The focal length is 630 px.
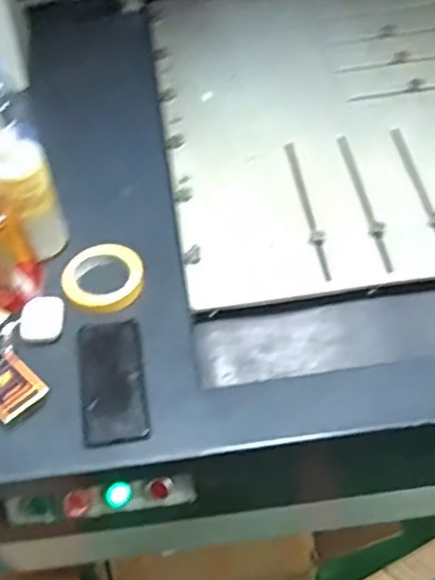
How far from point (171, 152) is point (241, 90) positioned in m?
0.157

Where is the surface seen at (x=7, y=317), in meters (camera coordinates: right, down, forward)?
(-0.267, 0.040, 0.808)

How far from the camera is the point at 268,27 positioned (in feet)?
3.767

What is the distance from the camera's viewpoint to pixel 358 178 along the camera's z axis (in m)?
0.949

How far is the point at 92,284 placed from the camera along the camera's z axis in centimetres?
82.7

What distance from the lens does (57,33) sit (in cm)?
135.4

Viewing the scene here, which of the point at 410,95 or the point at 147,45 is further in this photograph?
the point at 147,45

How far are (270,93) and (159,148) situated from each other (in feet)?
0.638

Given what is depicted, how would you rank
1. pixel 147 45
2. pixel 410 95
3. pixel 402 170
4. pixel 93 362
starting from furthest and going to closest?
pixel 147 45 > pixel 410 95 > pixel 402 170 > pixel 93 362

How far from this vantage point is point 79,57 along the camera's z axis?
1.284 metres

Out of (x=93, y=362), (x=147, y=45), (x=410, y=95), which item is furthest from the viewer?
(x=147, y=45)

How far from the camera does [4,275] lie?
77.3 centimetres

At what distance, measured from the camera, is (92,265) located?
2.795 ft

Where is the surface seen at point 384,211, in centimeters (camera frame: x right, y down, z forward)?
(22.3, -9.6, 89.2)

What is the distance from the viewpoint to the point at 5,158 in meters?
0.799

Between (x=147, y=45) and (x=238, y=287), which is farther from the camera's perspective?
(x=147, y=45)

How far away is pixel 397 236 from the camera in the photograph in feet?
2.822

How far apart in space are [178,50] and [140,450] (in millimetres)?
733

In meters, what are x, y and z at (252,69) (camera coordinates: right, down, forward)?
(0.053, -0.331, 1.094)

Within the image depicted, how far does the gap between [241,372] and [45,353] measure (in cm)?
23.9

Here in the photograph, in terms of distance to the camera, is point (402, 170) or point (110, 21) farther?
point (110, 21)

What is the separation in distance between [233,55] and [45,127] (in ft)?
1.098

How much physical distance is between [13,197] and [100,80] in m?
0.492
